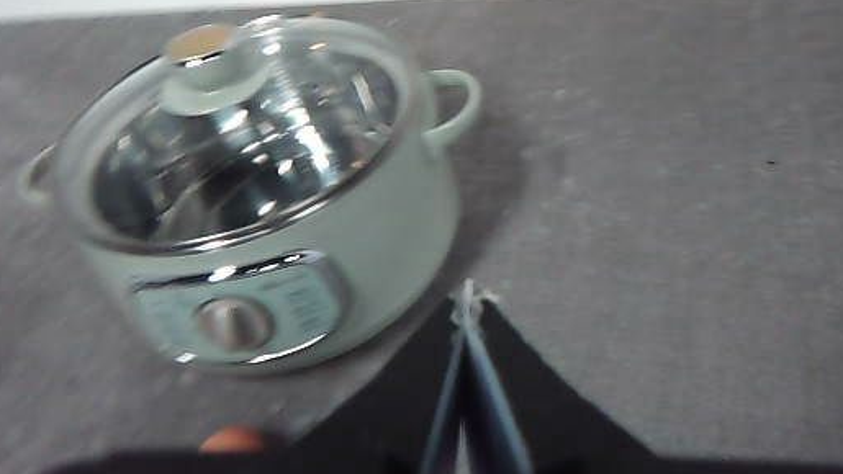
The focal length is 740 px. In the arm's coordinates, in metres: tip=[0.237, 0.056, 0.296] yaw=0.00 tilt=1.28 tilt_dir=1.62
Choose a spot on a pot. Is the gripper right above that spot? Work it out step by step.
Pot: pixel (378, 237)
Where the gripper would land: below the image
Offset right in the image ≈ -0.083 m
Offset up in the image ≈ 0.225 m
Image right, in the arm's axes = (cos(yaw), sin(yaw)) = (cos(0.00), sin(0.00)) = (1.000, 0.000)
Image up, in the arm's axes = (-sin(yaw), cos(yaw)) = (0.000, 1.000)
Move = offset right × image right + offset up × image up = -0.083 × (1.000, 0.000) + 0.225 × (0.000, 1.000) = (-0.083, 0.225) m
Target = tip + move = (0.237, 0.056) + (-0.083, 0.225) = (0.154, 0.281) m
Length of the move = √((-0.083)² + 0.225²) = 0.240 m
Lined up (within 0.02 m)? 0.240 ≥ 0.02, so no
